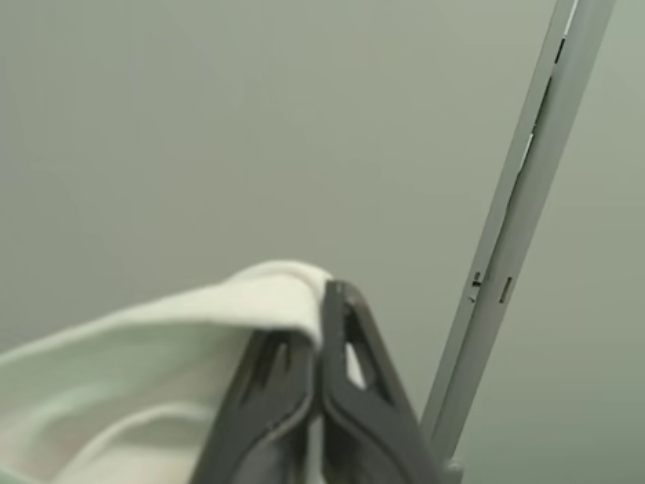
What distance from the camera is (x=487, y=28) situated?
68.2 centimetres

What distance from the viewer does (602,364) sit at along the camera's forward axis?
98.2 centimetres

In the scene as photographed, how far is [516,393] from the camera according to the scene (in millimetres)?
901

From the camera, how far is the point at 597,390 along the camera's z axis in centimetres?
99.7

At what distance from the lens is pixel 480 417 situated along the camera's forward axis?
881 millimetres

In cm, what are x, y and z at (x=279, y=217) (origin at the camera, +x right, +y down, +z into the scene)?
(-4.0, -2.3, 62.4)

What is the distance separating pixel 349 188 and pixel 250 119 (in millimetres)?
130

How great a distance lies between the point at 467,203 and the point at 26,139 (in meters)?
0.459

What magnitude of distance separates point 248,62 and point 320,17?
0.076 metres

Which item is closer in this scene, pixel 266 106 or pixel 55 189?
pixel 55 189

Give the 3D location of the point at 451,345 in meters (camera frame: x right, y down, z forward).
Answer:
(0.155, 0.125, 0.810)

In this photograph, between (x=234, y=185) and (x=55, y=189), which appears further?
(x=234, y=185)

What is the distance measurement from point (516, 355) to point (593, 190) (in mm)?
227

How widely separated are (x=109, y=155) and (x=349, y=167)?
0.230 metres

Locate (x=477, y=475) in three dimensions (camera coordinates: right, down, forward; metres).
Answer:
(0.214, 0.320, 0.918)

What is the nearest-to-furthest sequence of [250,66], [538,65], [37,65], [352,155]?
[37,65] < [250,66] < [352,155] < [538,65]

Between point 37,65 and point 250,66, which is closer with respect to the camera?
point 37,65

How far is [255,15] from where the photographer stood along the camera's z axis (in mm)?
549

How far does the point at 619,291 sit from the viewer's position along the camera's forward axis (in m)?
0.942

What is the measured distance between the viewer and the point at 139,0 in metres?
0.498

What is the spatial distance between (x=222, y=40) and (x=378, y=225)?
0.250m

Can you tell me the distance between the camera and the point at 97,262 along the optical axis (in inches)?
21.47

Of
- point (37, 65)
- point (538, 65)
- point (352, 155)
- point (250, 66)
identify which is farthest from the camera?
point (538, 65)
